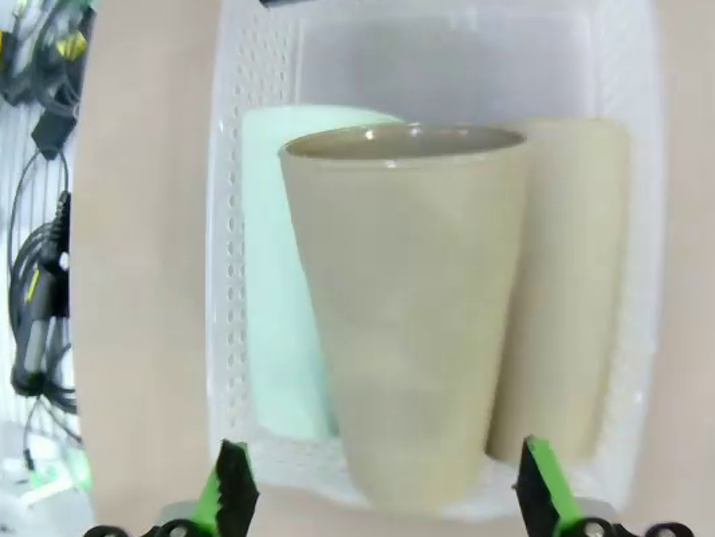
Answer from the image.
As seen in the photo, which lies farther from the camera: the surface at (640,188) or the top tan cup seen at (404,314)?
The surface at (640,188)
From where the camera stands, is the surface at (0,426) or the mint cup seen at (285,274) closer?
The mint cup seen at (285,274)
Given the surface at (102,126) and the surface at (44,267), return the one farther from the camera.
The surface at (44,267)
